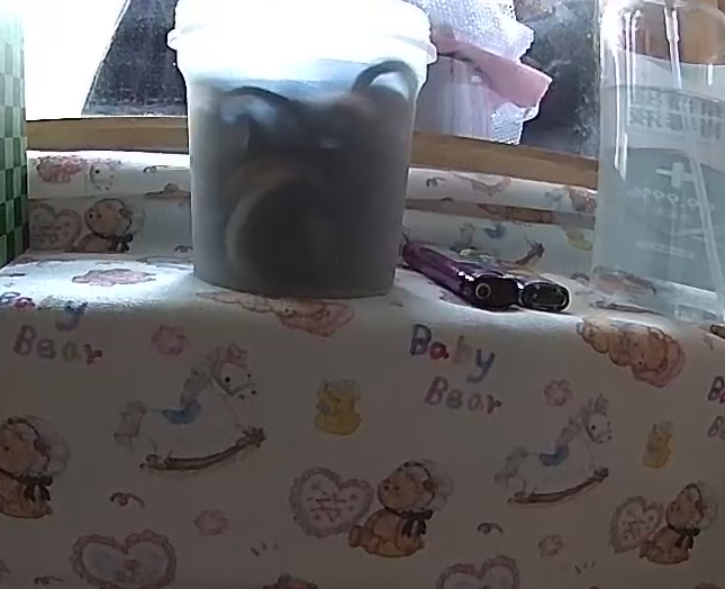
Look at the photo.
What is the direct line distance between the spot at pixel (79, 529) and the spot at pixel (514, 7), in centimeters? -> 39.7 cm
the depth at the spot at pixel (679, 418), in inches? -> 10.0 in
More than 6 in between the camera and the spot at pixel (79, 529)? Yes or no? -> yes
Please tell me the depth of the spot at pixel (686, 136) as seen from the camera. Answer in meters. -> 0.293 m
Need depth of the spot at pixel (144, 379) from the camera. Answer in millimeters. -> 207 mm
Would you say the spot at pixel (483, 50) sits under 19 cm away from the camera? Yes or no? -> no
